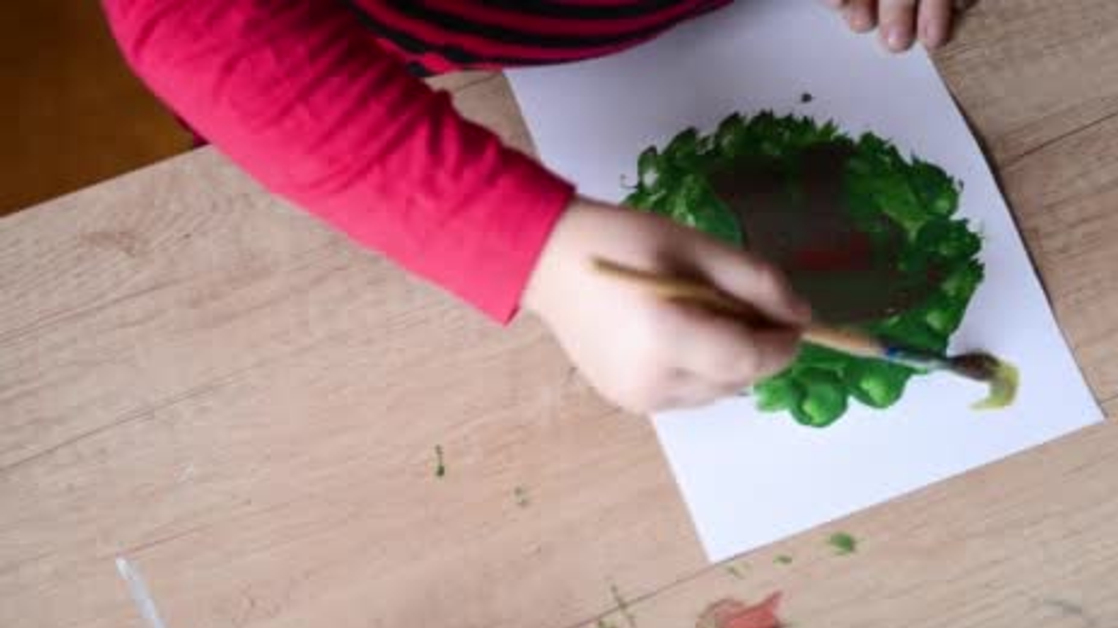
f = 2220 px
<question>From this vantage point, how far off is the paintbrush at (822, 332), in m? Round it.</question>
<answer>roughly 0.82 metres</answer>
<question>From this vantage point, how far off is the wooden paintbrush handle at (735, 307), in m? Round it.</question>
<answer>roughly 0.81 metres</answer>
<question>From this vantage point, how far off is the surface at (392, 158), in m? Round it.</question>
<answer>roughly 0.83 metres</answer>
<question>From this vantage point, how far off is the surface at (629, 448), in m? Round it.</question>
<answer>roughly 0.86 metres</answer>
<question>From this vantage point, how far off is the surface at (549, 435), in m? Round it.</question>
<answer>roughly 0.87 metres</answer>
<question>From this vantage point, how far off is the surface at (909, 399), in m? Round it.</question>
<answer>roughly 0.87 metres</answer>
